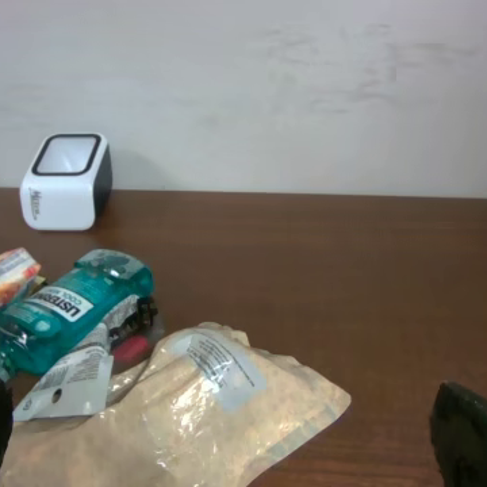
How much left-right adjustment before the fingers are lined up with the bottle near (35,330)?
=> left: 13.6 cm
If the hand keeps moving straight where it points, how far until the fingertips are level with the bottle near (35,330)?
=> around 19.3 cm
